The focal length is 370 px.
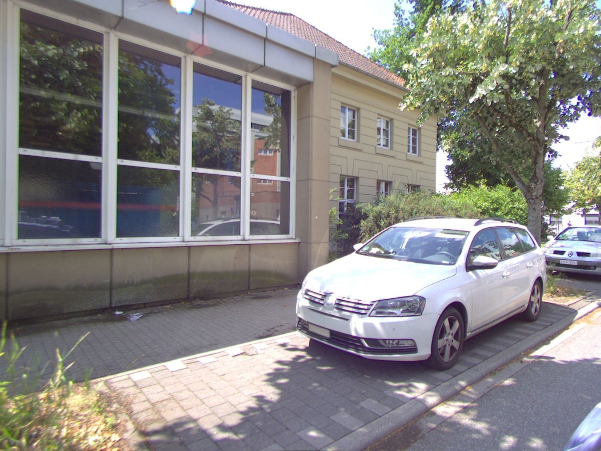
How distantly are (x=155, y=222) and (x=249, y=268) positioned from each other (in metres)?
1.98

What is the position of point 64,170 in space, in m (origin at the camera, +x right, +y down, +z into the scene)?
(-3.31, -0.74, 5.31)

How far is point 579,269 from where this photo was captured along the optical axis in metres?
9.22

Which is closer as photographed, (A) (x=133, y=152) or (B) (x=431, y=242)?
(B) (x=431, y=242)

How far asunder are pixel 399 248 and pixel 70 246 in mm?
4667

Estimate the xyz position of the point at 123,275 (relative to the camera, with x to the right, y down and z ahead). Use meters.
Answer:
(-2.63, 0.71, 5.61)

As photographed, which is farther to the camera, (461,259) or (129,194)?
(129,194)

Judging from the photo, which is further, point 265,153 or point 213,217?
point 265,153

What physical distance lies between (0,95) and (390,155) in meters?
16.4

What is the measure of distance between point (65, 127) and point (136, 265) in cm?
1797

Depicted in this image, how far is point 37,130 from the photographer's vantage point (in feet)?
65.3

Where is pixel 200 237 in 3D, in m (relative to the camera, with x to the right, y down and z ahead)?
(-1.74, 0.20, 6.57)

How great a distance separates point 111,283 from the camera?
5533mm

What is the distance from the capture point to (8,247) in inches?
190

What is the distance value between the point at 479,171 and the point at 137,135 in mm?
27393

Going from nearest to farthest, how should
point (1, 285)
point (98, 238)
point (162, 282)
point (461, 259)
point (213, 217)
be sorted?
1. point (461, 259)
2. point (1, 285)
3. point (98, 238)
4. point (162, 282)
5. point (213, 217)

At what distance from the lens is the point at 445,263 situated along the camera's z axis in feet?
13.2

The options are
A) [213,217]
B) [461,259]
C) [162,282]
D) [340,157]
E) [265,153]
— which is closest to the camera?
[461,259]

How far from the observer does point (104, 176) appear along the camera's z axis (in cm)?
560

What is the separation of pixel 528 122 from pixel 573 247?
142 inches

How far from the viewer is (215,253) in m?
6.56

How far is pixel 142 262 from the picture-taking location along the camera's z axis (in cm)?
578

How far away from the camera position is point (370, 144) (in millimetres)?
17839
